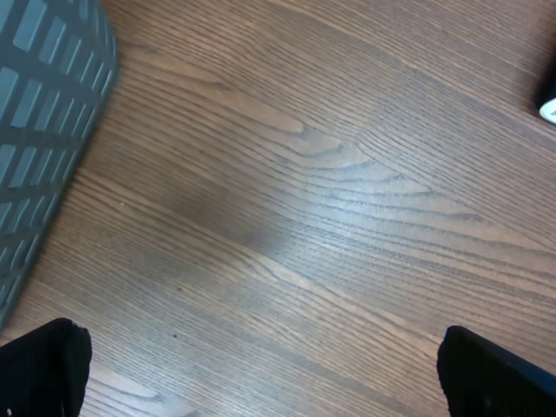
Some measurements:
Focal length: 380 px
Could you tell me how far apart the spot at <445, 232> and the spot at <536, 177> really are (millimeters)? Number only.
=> 99
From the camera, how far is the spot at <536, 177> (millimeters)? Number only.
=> 357
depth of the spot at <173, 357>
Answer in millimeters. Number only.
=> 346
